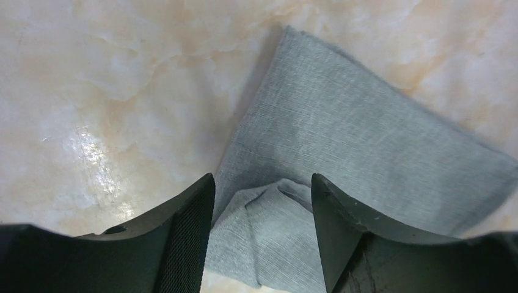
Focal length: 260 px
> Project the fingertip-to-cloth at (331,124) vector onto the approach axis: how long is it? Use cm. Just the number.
5.0
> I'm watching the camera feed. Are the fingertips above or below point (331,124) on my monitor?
below
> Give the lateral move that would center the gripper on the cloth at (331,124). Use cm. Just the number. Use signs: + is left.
-4.8
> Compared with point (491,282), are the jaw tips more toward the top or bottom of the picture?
top
